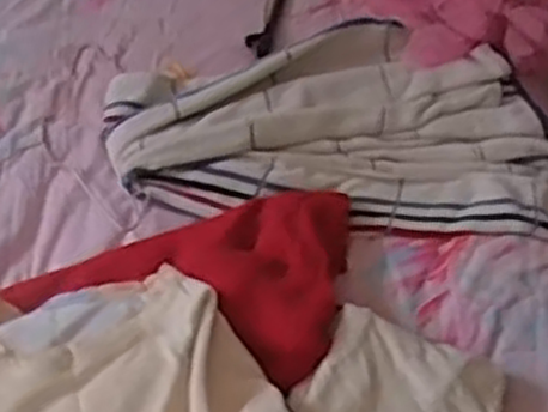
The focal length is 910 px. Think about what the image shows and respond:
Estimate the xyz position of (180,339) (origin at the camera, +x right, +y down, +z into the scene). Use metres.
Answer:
(-0.091, 0.129, 0.880)

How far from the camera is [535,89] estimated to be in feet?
4.100

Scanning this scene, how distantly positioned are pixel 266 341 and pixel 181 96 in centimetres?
45.0

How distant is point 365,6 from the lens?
1.356 meters

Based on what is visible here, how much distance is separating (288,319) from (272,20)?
0.577 metres

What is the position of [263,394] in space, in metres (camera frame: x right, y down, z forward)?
(-0.009, 0.178, 0.855)

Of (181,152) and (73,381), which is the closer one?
(73,381)

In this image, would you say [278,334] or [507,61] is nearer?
[278,334]

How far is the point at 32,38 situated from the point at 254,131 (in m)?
0.411

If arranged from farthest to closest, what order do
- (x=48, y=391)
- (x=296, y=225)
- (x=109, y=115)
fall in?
(x=109, y=115)
(x=296, y=225)
(x=48, y=391)

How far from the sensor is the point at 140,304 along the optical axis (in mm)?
933

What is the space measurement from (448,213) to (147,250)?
0.359 metres

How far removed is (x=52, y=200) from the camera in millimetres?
1122

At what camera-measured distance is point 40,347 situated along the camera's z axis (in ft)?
2.922

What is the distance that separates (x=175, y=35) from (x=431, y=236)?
500mm

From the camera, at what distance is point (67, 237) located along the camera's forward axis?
3.560 ft

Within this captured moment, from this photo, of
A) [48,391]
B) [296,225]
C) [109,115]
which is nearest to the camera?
[48,391]

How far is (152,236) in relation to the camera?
1073mm

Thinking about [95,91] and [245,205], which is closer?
[245,205]

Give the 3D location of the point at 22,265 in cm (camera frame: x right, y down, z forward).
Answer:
(-29.2, 6.9, 106.4)

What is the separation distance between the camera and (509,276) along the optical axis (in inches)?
40.64

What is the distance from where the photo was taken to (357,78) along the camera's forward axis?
1.206 metres

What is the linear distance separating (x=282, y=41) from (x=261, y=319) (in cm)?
55.0
